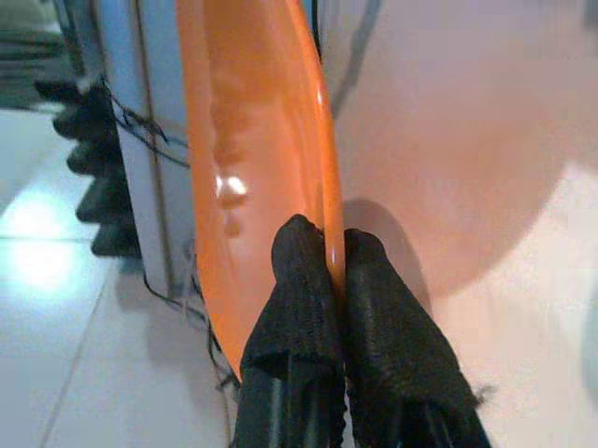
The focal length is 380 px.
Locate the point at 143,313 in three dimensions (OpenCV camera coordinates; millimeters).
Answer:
(-299, 159, 706)

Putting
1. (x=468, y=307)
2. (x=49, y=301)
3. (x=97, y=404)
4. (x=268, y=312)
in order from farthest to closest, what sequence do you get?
(x=49, y=301) > (x=97, y=404) > (x=468, y=307) > (x=268, y=312)

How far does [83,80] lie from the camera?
0.385 metres

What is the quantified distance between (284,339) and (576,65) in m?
0.087

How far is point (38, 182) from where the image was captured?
36.64 inches

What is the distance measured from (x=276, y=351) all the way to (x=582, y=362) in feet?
0.212

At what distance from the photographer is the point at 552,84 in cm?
9.0

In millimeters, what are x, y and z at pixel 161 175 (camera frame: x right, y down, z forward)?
(-205, -77, 544)

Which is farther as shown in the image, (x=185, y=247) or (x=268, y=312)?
(x=185, y=247)

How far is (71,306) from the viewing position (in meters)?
0.701

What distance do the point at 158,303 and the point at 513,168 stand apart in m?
0.724

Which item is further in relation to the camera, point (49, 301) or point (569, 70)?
point (49, 301)

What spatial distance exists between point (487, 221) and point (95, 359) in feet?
2.295

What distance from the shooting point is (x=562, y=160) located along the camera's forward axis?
8.6 cm

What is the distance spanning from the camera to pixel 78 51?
36.9 centimetres

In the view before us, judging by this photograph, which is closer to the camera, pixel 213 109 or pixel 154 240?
pixel 213 109

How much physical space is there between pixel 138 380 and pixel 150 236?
0.238 meters

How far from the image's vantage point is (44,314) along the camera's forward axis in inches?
26.87

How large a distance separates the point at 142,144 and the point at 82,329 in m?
0.396

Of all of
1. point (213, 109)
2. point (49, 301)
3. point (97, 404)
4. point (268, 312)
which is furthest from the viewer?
point (49, 301)

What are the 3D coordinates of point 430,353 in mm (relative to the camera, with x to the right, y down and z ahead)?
(21, 20, 61)

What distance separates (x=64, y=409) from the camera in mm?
571

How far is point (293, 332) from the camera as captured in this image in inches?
2.44
